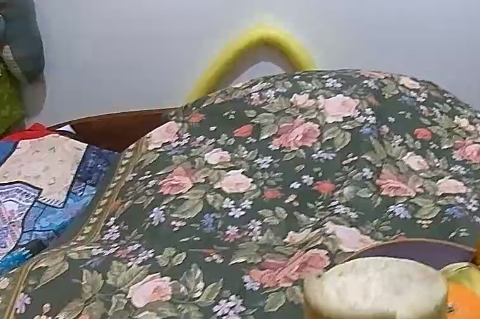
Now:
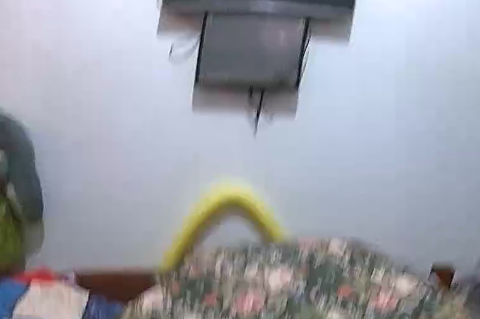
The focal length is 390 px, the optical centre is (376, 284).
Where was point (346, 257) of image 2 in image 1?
[422, 93]
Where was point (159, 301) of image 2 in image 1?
[172, 134]
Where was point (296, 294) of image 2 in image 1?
[362, 129]
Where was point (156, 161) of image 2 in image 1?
out of view
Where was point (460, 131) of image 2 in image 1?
out of view
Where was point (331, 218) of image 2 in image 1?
[379, 67]
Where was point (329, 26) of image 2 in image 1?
out of view
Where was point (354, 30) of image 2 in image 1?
out of view
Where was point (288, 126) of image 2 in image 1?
out of view
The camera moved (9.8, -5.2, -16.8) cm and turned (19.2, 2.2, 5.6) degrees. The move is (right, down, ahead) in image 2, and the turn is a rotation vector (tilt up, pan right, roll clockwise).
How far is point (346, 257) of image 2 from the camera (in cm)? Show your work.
Same point in image 1: (422, 93)
Lens distortion: too large to triangulate
Estimated depth ≈ 84.3 cm
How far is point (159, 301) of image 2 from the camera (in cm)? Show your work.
Same point in image 1: (172, 134)
Lens distortion: too large to triangulate
Estimated depth ≈ 67.0 cm
